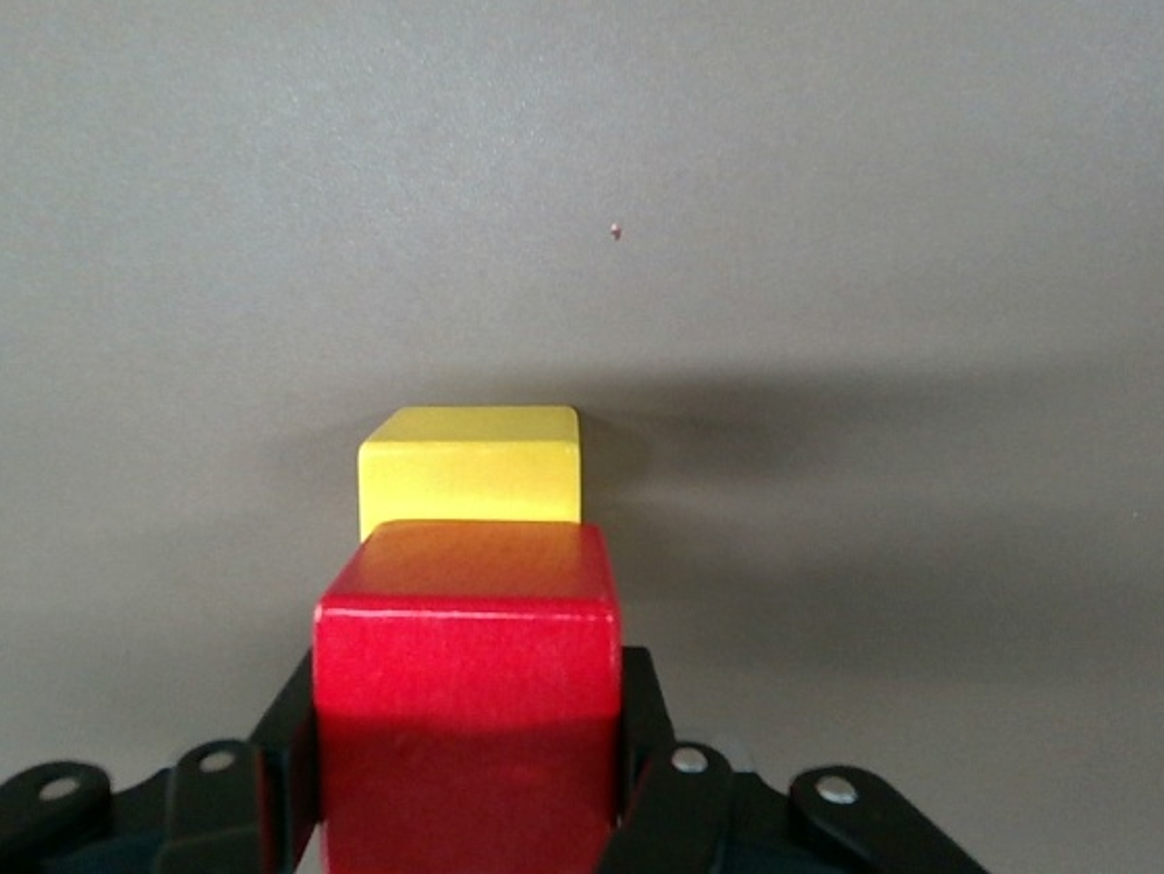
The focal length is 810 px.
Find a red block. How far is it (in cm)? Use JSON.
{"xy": [469, 690], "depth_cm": 12.6}
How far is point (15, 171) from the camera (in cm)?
21.4
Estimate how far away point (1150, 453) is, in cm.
21.8
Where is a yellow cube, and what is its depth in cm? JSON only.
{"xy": [469, 468], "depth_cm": 16.7}
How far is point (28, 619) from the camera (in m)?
0.237
